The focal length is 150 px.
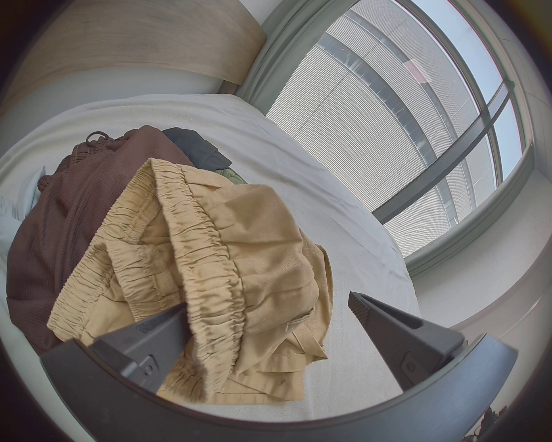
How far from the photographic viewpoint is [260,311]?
0.260 feet

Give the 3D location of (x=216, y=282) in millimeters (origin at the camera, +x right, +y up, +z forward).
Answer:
(-31, -32, 72)

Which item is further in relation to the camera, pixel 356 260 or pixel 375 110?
pixel 375 110

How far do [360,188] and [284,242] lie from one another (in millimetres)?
1396

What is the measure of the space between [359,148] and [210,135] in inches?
44.55

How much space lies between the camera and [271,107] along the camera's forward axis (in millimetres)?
947

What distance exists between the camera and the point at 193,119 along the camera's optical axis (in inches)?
13.65

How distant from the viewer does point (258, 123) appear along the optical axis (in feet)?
2.20

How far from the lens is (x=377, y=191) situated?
1.21 metres

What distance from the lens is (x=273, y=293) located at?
0.09 metres

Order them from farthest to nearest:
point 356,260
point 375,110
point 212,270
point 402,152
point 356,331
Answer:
point 402,152 → point 375,110 → point 356,260 → point 356,331 → point 212,270

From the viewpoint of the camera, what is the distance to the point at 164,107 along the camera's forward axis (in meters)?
0.29

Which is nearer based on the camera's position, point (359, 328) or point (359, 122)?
point (359, 328)

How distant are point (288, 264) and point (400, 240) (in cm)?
182.3

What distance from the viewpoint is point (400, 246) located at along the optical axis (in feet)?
4.44

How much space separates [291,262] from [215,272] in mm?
45

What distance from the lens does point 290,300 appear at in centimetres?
8.7

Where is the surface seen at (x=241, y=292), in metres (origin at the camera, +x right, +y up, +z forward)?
(-0.019, -0.039, 0.076)

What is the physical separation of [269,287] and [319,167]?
2.977 feet

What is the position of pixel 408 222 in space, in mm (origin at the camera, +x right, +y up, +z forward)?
(1320, -11, 1177)

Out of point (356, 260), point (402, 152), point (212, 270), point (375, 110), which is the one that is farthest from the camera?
point (402, 152)
